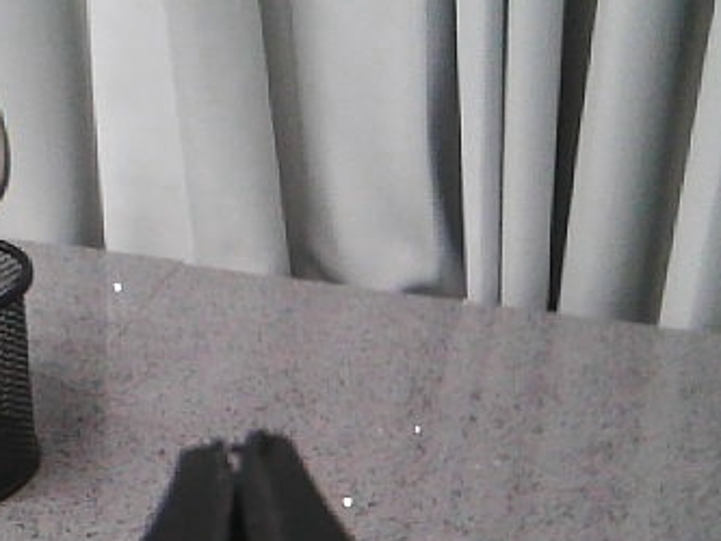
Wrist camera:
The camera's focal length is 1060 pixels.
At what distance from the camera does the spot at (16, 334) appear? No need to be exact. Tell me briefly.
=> The camera is separated from the spot at (16, 334) by 0.44 m.
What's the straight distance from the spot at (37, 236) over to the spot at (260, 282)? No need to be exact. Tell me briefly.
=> The Euclidean distance from the spot at (37, 236) to the spot at (260, 282) measures 0.17 m.
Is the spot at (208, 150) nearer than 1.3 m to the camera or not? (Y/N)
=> Y.
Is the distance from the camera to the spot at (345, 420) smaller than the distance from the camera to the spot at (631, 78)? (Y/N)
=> Y.
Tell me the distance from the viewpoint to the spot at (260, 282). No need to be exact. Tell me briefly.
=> The estimated depth of the spot at (260, 282) from the camera is 0.67 m.
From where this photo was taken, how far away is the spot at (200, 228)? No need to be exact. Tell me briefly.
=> From the viewpoint of this photo, the spot at (200, 228) is 0.69 m away.
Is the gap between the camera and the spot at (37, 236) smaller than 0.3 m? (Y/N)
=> N.
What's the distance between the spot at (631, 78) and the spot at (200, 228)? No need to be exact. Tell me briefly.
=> Taking depth into account, the spot at (631, 78) and the spot at (200, 228) are 0.28 m apart.
